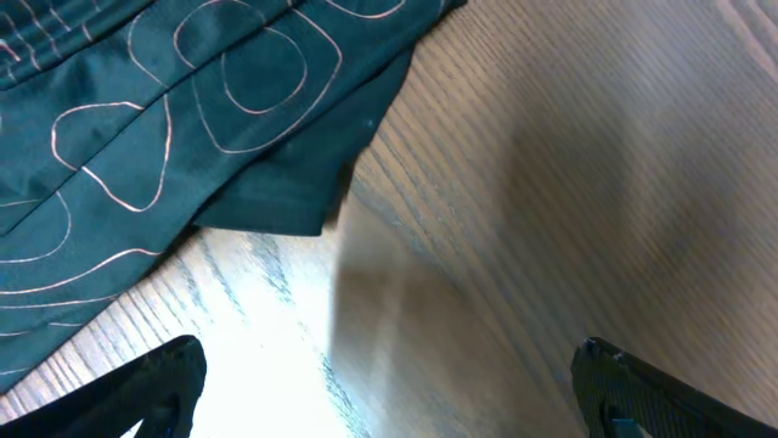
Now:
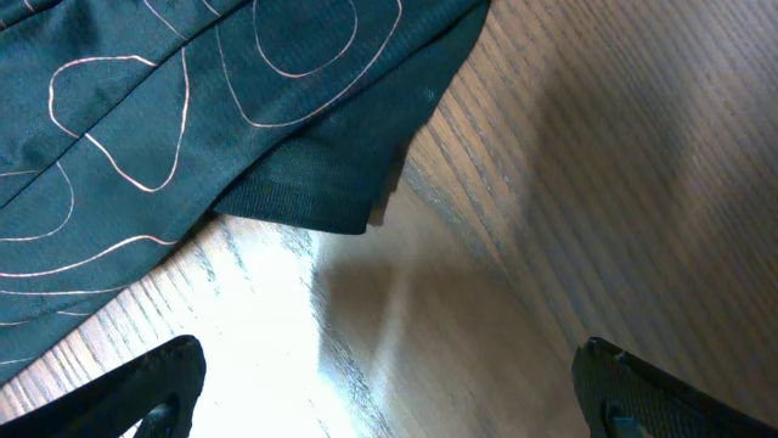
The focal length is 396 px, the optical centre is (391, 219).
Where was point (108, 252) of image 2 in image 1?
[102, 266]
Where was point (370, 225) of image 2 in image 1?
[325, 228]
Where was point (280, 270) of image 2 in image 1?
[251, 274]
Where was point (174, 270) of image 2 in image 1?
[158, 281]
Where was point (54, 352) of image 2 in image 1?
[48, 362]
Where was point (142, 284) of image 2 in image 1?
[130, 295]
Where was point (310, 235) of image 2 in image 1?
[275, 242]
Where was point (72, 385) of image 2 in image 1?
[65, 391]
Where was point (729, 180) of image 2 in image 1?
[611, 177]
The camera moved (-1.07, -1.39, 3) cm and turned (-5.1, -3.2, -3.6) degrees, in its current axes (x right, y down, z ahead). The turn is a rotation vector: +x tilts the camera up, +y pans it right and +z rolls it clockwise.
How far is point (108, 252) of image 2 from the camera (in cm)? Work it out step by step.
In image 1: (102, 266)
Lens distortion: small
Without the rotation = (102, 266) rotated by (5.1, 3.2, 3.6) degrees = (135, 213)
Shift in y = 213 − 252 = -39 px
Pixels from centre = 213 − 219 = -6 px
Depth = (focal length × move down − pixels from centre × move ahead) / shift = (396 × (-1.39) − (-6) × 3) / (-39) = (-550.44 − (-18)) / (-39) = -532.44 / (-39) = 13.7 cm
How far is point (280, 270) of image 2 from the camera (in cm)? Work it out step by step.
In image 1: (251, 274)
Lens distortion: small
Without the rotation = (251, 274) rotated by (5.1, 3.2, 3.6) degrees = (274, 230)
Shift in y = 230 − 270 = -40 px
Pixels from centre = 230 − 219 = 11 px
Depth = (focal length × move down − pixels from centre × move ahead) / shift = (396 × (-1.39) − 11 × 3) / (-40) = (-550.44 − 33) / (-40) = -583.44 / (-40) = 14.6 cm
